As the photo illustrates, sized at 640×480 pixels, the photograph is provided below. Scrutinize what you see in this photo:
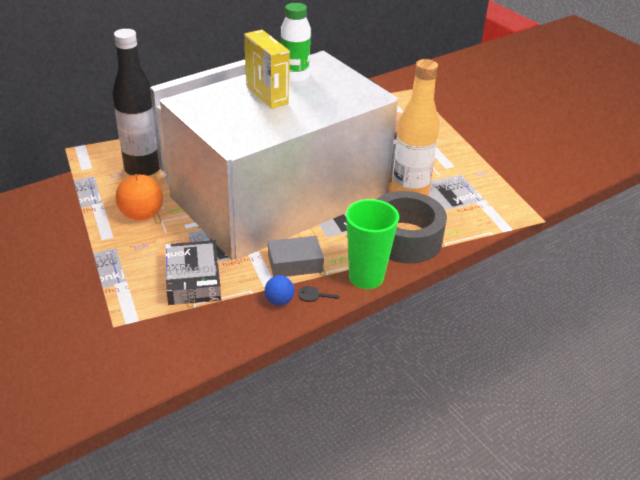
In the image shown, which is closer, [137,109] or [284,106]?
[284,106]

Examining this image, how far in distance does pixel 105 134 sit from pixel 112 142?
0.893 feet

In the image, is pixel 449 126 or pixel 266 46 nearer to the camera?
pixel 266 46

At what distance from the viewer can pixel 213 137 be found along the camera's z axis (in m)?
1.03

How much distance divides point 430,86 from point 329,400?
3.828 ft

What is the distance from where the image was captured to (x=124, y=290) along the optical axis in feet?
3.41

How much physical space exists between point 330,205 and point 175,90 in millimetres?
291

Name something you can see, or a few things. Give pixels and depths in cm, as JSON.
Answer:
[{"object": "bottle", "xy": [417, 134], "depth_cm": 111.5}]

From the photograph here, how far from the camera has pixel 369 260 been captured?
1019 mm

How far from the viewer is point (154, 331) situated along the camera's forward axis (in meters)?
0.98

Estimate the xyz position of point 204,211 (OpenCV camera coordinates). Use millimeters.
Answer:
(-166, -41, 1111)

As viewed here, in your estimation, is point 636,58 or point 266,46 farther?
point 636,58

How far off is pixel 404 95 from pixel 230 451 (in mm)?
989

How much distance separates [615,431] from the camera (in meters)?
2.01

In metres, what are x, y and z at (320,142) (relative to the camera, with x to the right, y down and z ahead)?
(0.001, -0.135, 1.069)

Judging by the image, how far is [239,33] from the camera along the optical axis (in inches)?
64.06

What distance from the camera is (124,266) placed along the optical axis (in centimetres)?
107.6

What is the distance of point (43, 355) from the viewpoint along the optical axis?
94.7 centimetres
